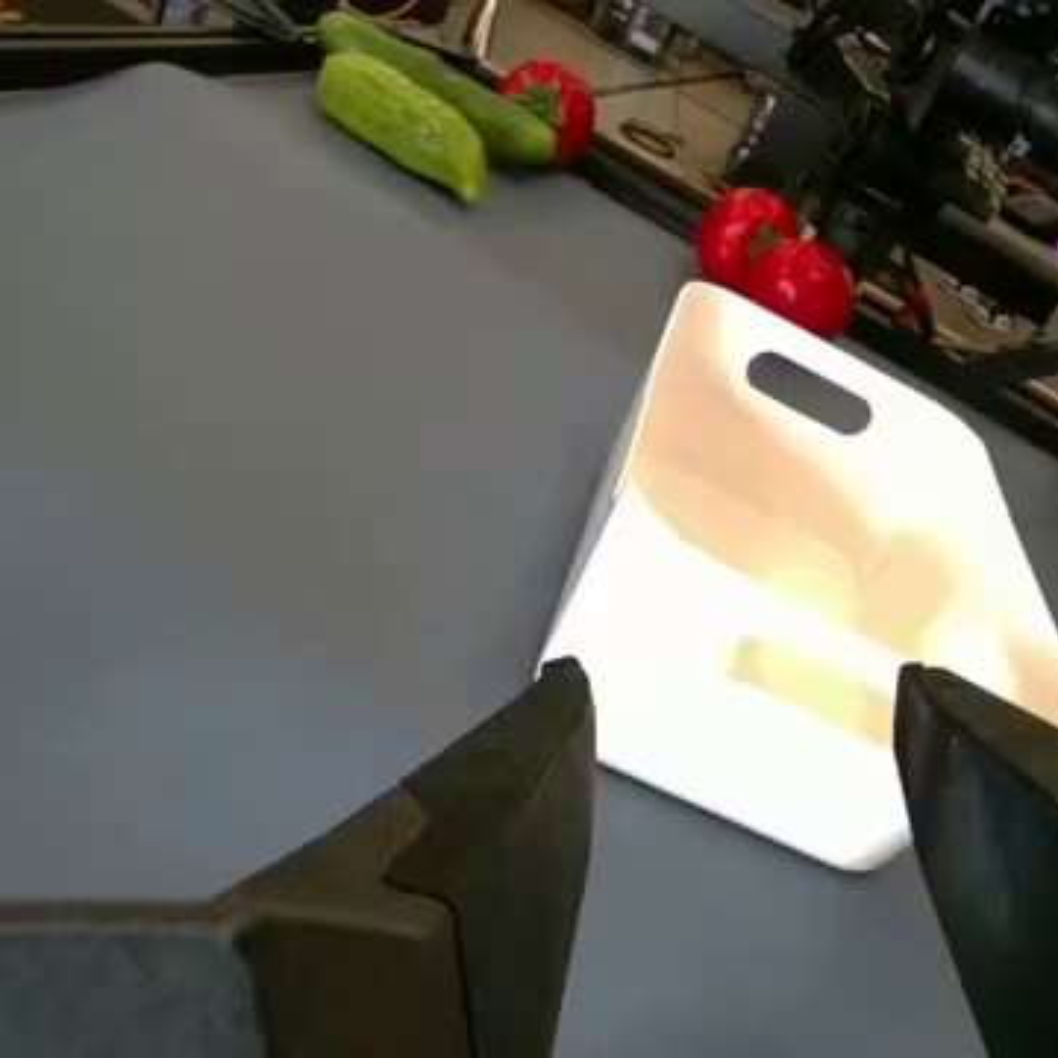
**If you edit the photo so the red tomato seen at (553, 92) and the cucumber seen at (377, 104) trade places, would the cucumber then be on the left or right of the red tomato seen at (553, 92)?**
Right

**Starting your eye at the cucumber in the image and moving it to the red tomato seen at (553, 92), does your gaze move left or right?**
Right

